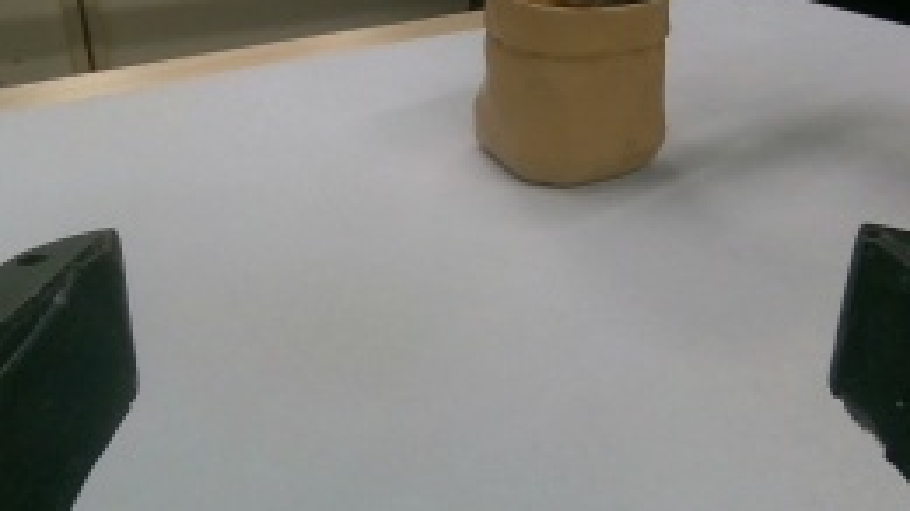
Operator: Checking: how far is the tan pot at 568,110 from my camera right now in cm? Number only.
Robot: 30.9
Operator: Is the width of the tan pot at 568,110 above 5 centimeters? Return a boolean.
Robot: true
